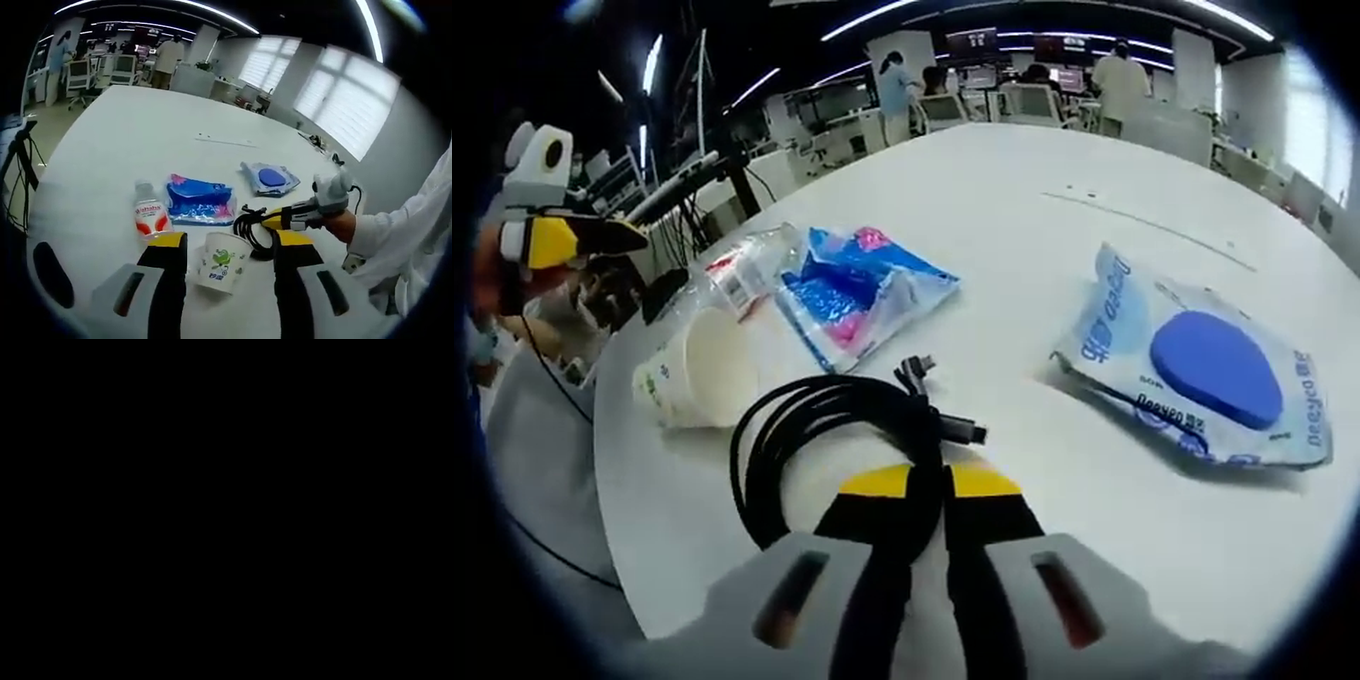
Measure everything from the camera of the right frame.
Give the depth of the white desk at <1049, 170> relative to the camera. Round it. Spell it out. Fifteen inches.
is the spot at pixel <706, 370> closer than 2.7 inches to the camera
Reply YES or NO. NO.
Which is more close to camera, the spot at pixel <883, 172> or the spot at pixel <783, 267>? The spot at pixel <783, 267>.
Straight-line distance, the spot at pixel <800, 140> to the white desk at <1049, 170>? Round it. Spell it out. One hundred ninety-one inches.
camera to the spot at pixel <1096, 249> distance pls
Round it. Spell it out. Nine inches.
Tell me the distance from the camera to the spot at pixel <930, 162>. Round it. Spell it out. Nineteen inches.
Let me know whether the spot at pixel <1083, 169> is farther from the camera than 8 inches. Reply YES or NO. YES.
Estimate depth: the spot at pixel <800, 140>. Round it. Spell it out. One hundred forty-seven inches.
